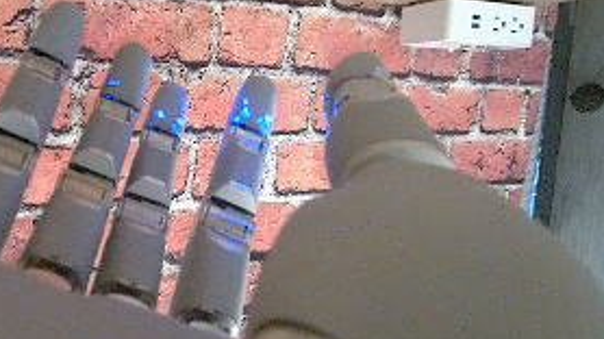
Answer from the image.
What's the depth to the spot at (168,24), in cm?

48.3 centimeters

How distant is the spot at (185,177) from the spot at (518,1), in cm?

43.4 centimeters

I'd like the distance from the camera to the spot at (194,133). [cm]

51.7 centimeters

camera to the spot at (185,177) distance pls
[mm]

516 millimeters

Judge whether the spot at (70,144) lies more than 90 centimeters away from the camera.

nope

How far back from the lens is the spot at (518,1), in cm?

65.9 centimeters

